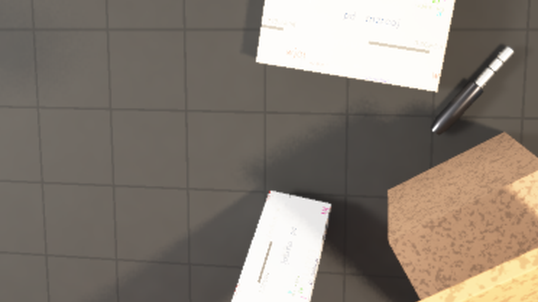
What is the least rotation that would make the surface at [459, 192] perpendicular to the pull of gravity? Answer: 90 deg
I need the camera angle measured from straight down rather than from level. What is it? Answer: 15 deg
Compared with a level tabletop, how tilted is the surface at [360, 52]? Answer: 0 deg
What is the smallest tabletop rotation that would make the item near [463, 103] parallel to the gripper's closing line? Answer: 51 deg
